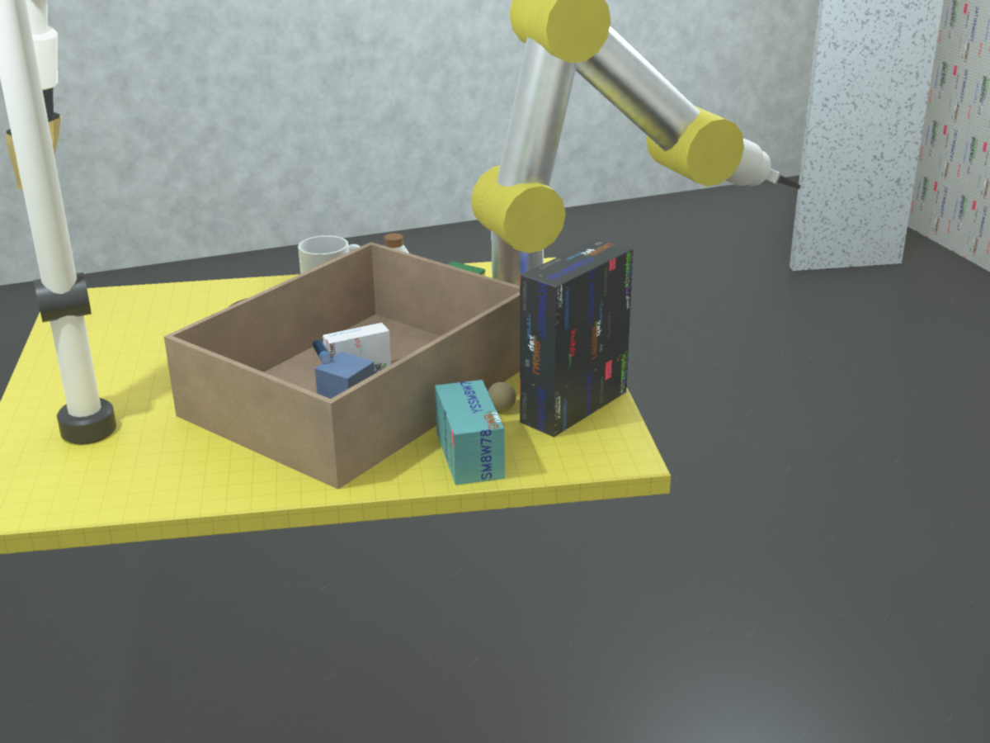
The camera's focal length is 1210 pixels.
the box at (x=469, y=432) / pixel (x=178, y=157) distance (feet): 10
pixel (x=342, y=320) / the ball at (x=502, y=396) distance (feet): 1
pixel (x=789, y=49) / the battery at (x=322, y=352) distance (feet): 12
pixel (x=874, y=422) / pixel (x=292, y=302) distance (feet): 7
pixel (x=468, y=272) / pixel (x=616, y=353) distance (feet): 1
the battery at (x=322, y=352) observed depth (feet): 5
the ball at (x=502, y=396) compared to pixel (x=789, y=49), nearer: ball at (x=502, y=396)
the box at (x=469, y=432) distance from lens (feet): 5
